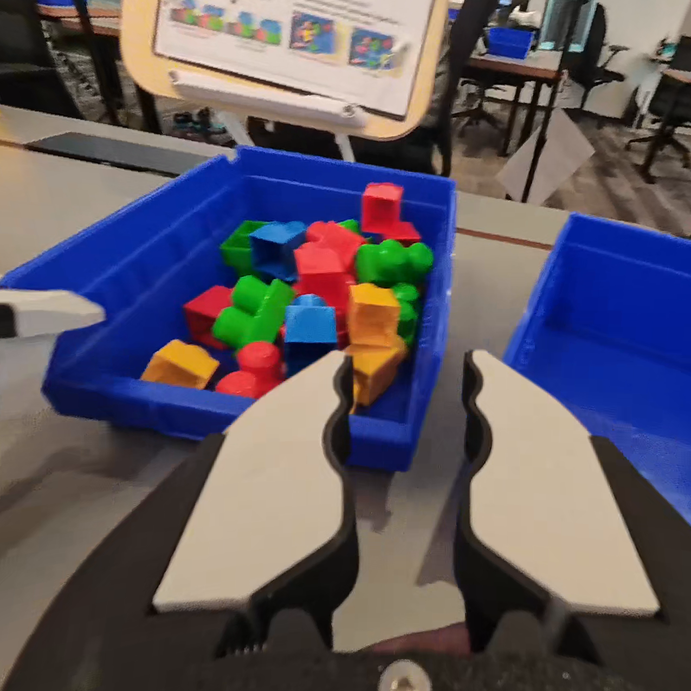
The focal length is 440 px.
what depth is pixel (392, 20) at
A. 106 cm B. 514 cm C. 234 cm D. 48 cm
D. 48 cm

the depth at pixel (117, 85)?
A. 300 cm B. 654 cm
A. 300 cm

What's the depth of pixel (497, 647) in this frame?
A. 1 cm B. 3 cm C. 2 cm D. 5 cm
D. 5 cm

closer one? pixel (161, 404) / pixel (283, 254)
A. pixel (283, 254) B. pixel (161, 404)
B. pixel (161, 404)

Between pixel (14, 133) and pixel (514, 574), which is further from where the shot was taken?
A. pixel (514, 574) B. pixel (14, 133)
B. pixel (14, 133)

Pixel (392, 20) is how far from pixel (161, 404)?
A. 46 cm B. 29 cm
A. 46 cm

